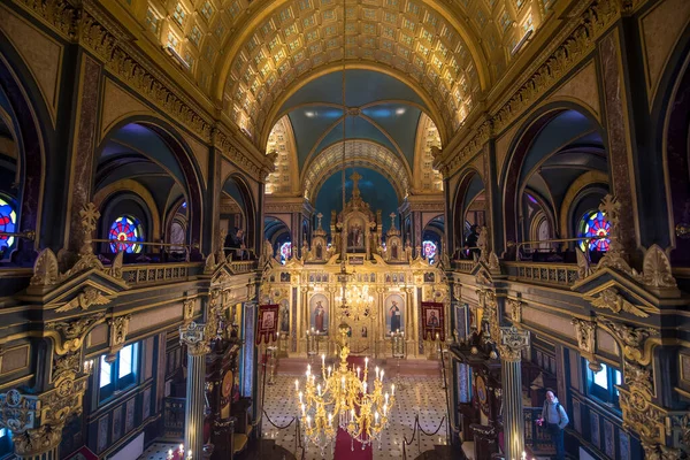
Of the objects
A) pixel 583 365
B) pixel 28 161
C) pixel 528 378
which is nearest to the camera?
pixel 28 161

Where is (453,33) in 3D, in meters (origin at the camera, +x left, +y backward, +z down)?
(-3.48, -10.20, -6.27)

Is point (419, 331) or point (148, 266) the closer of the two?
point (148, 266)

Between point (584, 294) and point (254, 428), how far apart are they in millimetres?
11862

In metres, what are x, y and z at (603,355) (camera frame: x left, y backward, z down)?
(-4.14, -5.11, 2.02)

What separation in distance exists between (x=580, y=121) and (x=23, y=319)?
11.3 metres

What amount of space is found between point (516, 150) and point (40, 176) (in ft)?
31.5

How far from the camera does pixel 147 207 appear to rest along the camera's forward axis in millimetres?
17016

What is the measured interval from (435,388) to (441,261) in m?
7.46

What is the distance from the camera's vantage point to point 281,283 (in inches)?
820

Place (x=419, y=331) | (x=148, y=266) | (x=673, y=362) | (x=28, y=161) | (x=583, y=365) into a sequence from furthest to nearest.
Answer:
1. (x=419, y=331)
2. (x=583, y=365)
3. (x=148, y=266)
4. (x=28, y=161)
5. (x=673, y=362)

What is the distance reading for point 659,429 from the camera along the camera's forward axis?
3910mm

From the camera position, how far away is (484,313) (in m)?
9.18

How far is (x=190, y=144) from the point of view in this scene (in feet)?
28.5

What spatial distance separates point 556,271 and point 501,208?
277cm

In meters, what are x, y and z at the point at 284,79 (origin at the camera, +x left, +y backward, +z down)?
(2.59, -13.68, -6.44)

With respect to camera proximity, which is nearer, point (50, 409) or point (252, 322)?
point (50, 409)

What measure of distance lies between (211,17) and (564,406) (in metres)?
17.4

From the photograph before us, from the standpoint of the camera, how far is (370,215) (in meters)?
23.3

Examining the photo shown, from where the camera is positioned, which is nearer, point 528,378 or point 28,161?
point 28,161

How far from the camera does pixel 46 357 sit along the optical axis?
177 inches

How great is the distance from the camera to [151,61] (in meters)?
6.74

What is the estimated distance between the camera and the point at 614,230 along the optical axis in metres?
4.54
